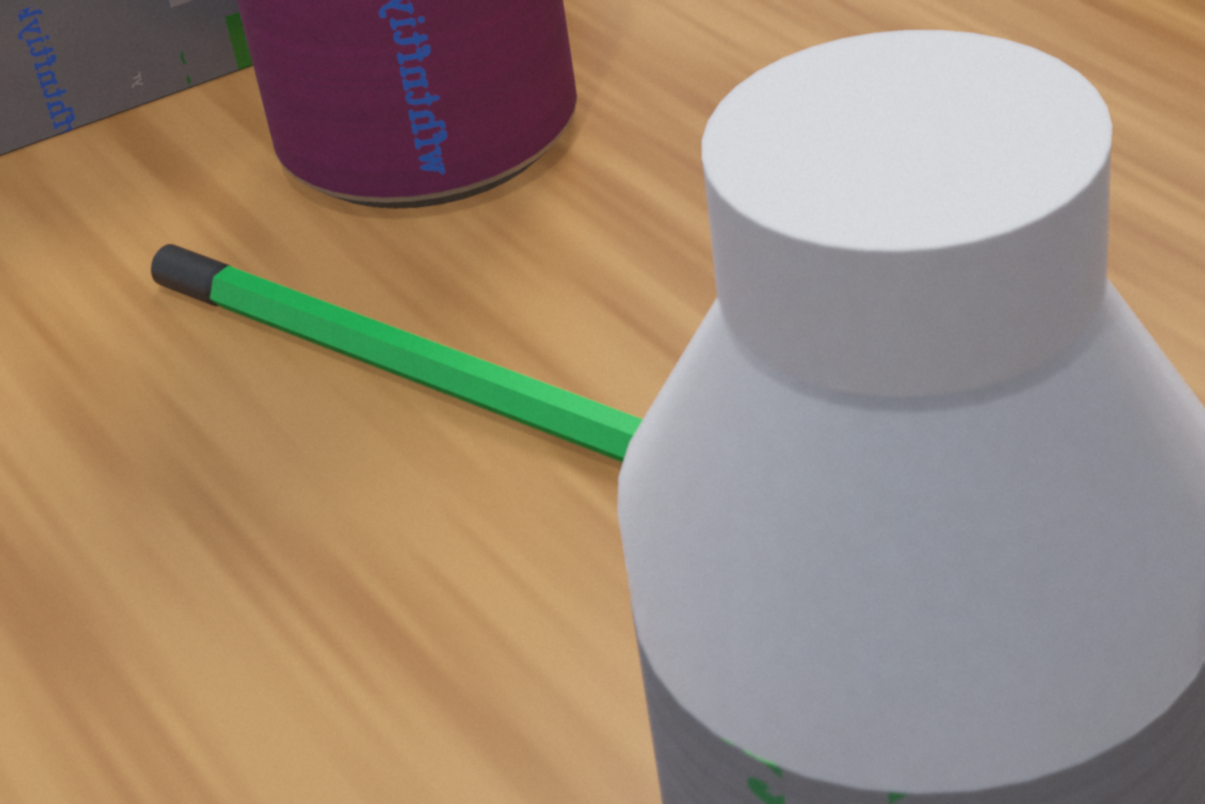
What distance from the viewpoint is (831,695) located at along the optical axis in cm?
16.6

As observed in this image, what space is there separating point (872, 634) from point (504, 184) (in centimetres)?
21.2

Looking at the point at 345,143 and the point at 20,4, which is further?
the point at 20,4

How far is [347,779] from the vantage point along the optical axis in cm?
26.6

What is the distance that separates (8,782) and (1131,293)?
0.17 m

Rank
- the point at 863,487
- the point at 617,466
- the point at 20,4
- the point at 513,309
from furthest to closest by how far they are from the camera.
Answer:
the point at 20,4, the point at 513,309, the point at 617,466, the point at 863,487

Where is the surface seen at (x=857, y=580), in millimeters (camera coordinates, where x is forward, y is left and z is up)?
(163, -19, -13)

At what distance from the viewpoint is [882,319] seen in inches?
6.09

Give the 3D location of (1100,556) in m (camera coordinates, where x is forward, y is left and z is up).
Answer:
(0.164, -0.037, -0.012)

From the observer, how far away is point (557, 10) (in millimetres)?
359

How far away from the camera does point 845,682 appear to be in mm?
165

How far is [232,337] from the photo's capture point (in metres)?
0.34

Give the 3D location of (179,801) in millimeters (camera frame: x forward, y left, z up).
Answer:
(267, 52, -49)

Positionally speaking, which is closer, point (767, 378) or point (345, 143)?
point (767, 378)

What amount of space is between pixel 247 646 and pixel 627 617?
1.97 inches

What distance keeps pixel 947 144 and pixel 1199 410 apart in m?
0.04

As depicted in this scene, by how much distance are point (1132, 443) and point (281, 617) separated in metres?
0.15

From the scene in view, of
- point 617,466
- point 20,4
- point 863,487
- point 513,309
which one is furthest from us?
point 20,4

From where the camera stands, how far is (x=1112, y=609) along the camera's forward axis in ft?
0.54

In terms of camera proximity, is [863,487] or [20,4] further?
[20,4]

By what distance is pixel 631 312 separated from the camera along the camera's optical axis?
1.095ft

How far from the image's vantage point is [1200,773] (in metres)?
0.19

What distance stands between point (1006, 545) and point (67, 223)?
24.7 cm
